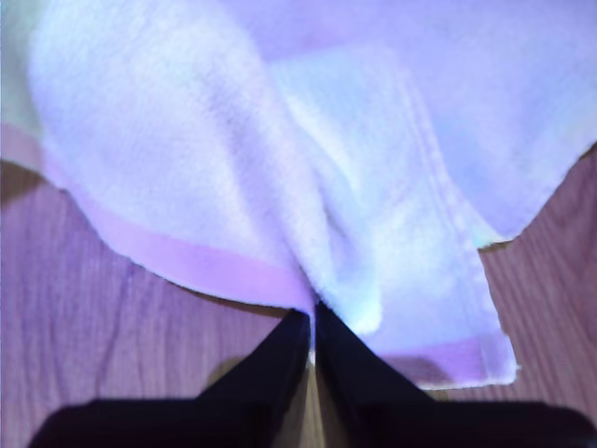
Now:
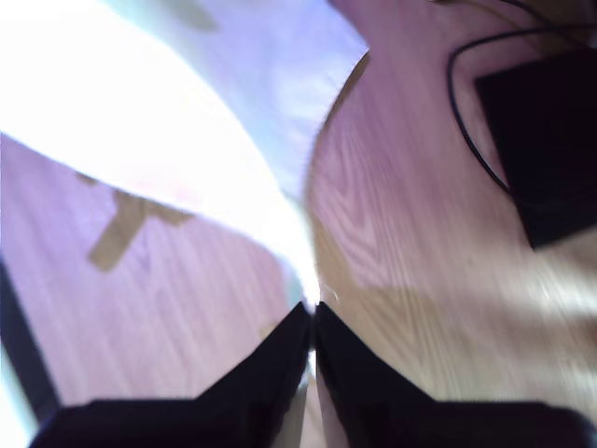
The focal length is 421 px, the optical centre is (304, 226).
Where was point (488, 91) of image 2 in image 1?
out of view
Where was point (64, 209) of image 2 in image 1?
out of view
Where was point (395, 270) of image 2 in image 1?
out of view
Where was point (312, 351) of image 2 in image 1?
moved
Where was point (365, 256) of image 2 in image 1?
out of view
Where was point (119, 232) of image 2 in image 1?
[46, 326]
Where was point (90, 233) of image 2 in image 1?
out of view
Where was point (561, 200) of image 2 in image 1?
out of view
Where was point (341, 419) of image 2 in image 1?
on the gripper
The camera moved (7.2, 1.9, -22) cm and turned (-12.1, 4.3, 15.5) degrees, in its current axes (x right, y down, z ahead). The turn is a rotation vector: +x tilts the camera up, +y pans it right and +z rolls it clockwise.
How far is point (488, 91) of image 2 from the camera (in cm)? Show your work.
In image 1: out of view, so can't triangulate
Depth by eye ≈ 41.1 cm
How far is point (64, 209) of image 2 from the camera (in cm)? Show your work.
In image 1: out of view, so can't triangulate
Depth by eye ≈ 34.0 cm
